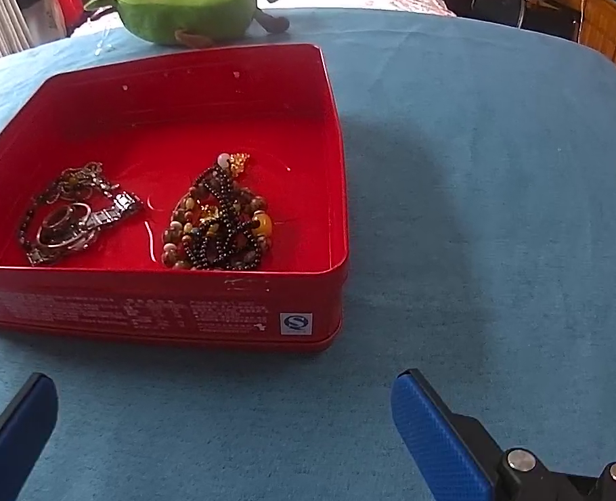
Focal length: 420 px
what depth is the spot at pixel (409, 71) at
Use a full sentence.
The spot at pixel (409, 71) has a depth from the camera of 418 mm.
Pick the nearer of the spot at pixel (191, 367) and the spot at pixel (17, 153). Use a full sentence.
Depth-wise, of the spot at pixel (191, 367) and the spot at pixel (17, 153), the nearer is the spot at pixel (191, 367).
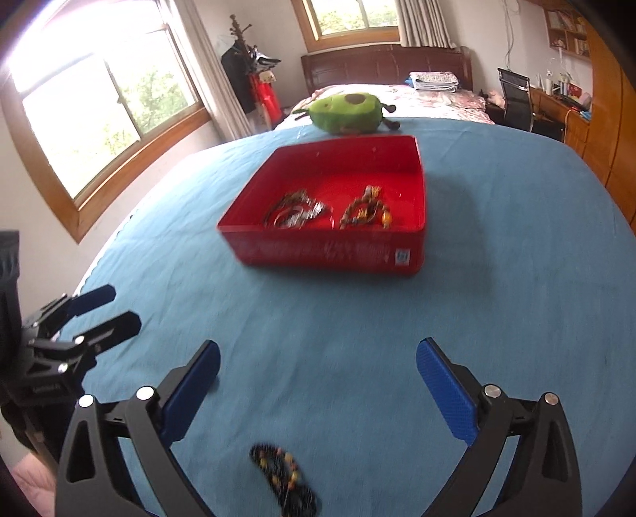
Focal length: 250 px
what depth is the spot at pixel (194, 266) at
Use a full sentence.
The spot at pixel (194, 266) has a depth from the camera of 364 mm.
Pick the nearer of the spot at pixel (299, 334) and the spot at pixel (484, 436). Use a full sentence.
Depth-wise, of the spot at pixel (299, 334) and the spot at pixel (484, 436), the nearer is the spot at pixel (484, 436).
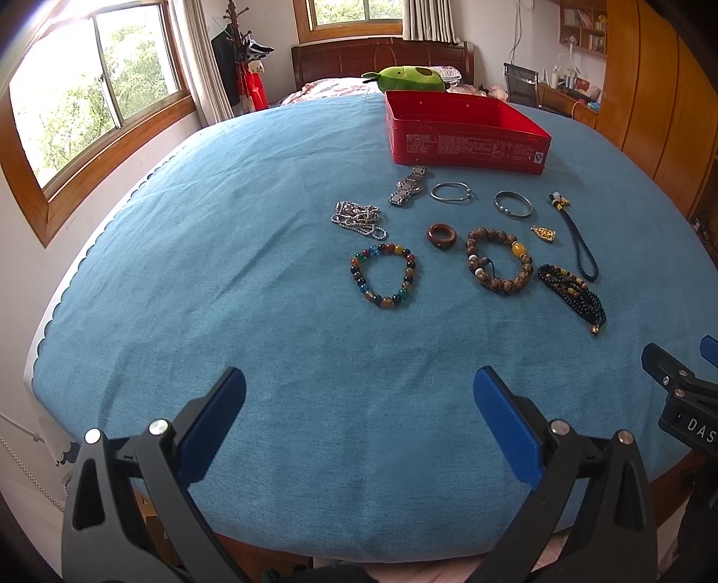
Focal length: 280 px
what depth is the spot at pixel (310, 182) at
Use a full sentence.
The spot at pixel (310, 182) has a depth from the camera of 344 mm.
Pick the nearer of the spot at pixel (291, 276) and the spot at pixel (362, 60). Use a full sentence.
Depth-wise, of the spot at pixel (291, 276) and the spot at pixel (362, 60), the nearer is the spot at pixel (291, 276).
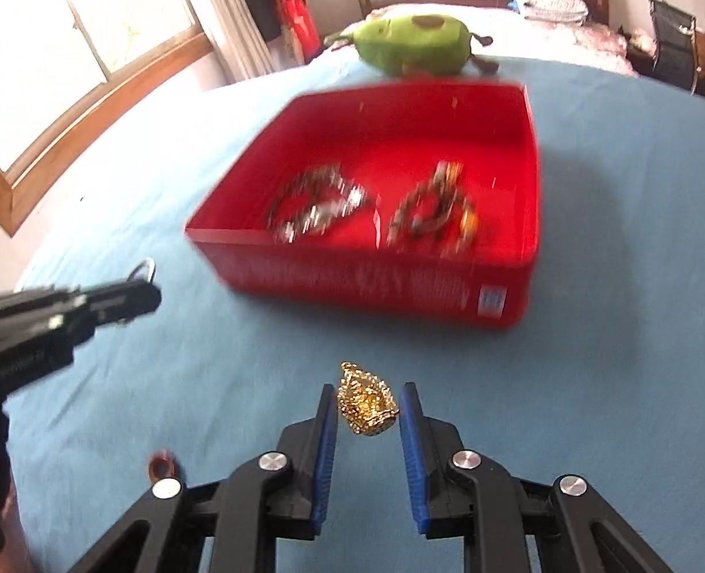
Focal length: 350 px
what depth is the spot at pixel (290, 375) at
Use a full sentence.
The spot at pixel (290, 375) has a depth from the camera of 234 mm.
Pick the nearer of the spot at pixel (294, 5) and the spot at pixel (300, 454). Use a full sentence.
Depth-wise, of the spot at pixel (294, 5) and the spot at pixel (300, 454), the nearer is the spot at pixel (300, 454).
